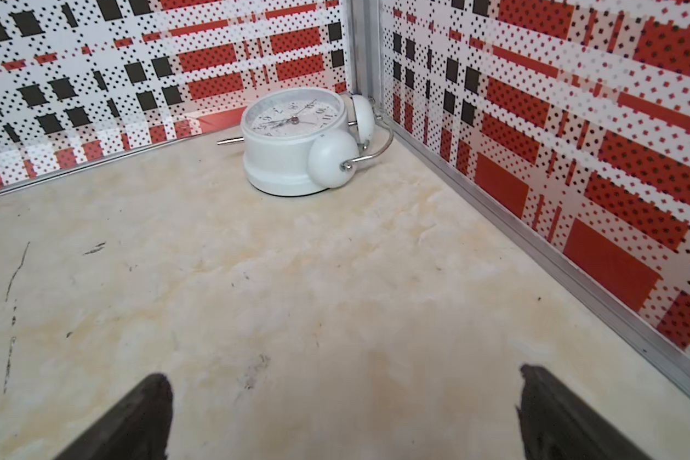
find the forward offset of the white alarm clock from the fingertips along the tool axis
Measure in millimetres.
245 mm
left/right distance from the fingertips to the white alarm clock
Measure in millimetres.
Left by 35 mm
